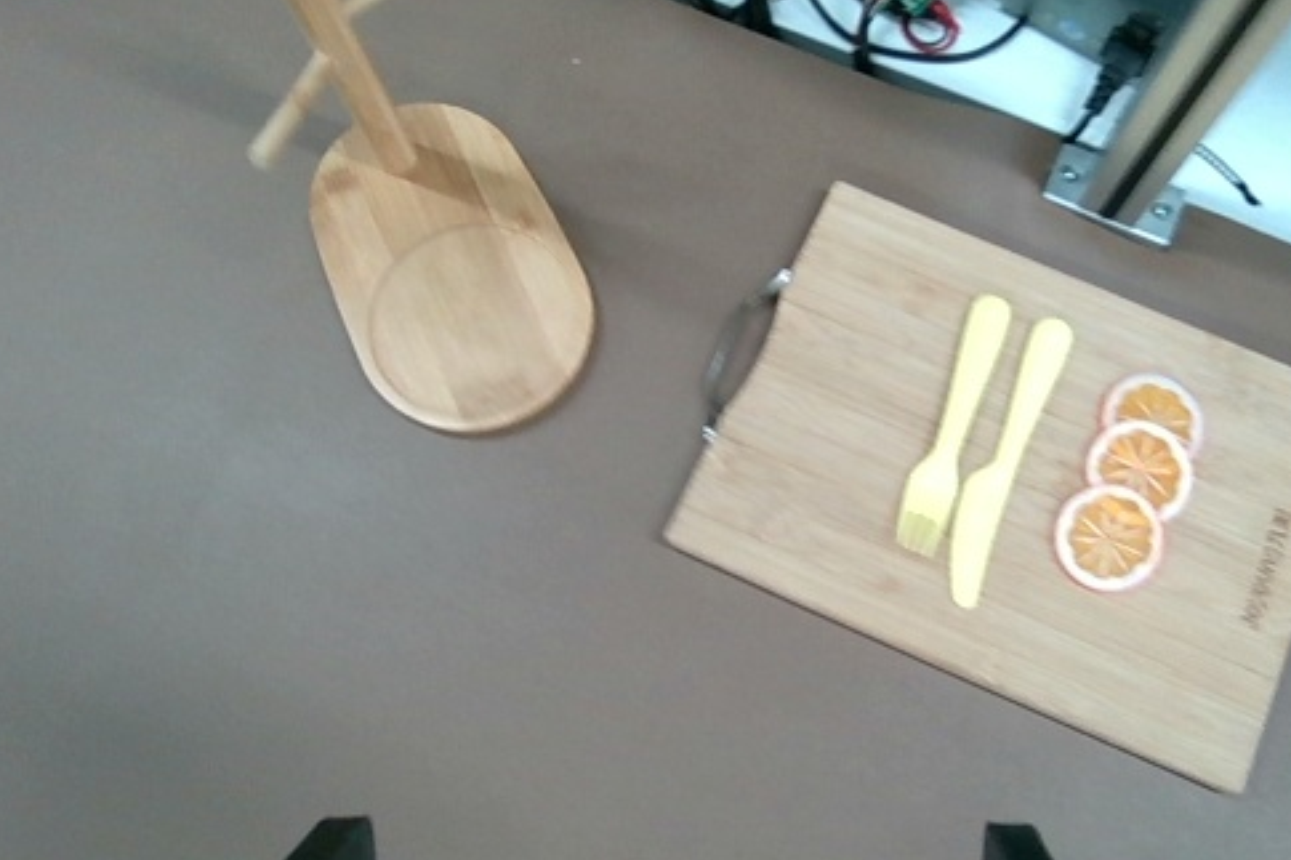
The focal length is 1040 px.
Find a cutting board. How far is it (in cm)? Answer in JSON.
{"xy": [1164, 666], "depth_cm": 54.5}
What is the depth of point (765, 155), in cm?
63.6
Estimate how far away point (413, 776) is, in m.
0.540
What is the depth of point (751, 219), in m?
0.624
